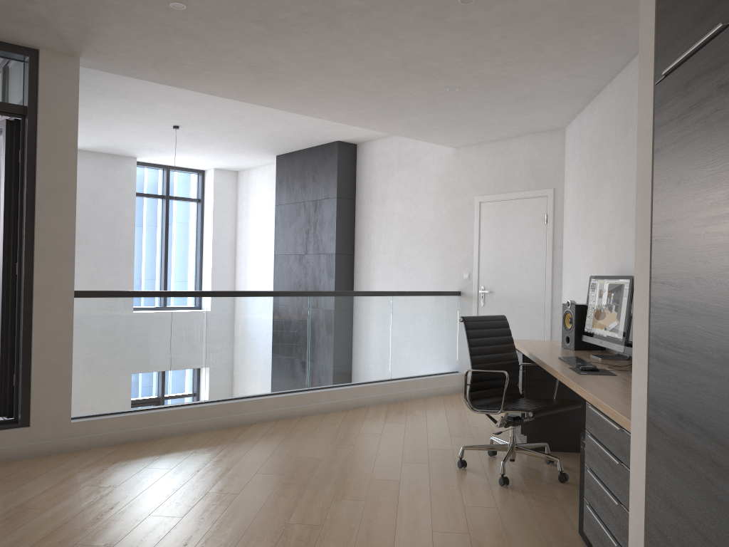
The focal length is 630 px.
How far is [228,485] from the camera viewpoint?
3706mm

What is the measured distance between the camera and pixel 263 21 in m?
3.64

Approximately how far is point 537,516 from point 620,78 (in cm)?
296

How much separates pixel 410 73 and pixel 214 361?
2.70 meters

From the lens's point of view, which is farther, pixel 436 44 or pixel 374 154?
pixel 374 154

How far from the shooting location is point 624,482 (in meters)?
2.31

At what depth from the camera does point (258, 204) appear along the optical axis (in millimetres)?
10357

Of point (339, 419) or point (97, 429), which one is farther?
point (339, 419)

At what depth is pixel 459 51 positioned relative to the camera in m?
4.05

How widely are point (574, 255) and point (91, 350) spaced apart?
13.1 ft

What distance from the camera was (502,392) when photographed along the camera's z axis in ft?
14.1

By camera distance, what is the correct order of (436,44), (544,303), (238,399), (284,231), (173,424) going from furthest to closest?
(284,231) → (544,303) → (238,399) → (173,424) → (436,44)

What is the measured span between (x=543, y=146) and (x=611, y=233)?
1.94 metres

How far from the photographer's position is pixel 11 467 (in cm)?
395

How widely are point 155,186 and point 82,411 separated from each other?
21.8ft

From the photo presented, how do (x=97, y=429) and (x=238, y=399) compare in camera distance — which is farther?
(x=238, y=399)

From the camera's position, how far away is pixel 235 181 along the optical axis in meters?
10.9

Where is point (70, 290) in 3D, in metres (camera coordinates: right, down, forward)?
(-2.00, 0.12, 4.31)

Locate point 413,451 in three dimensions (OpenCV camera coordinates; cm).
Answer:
(35, 127, 450)

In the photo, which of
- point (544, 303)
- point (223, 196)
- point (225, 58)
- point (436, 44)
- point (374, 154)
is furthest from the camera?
point (223, 196)

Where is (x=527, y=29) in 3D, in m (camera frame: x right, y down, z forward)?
(0.95, -1.42, 3.67)

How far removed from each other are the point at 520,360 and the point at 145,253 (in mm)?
7473

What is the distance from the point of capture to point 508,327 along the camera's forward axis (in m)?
4.43
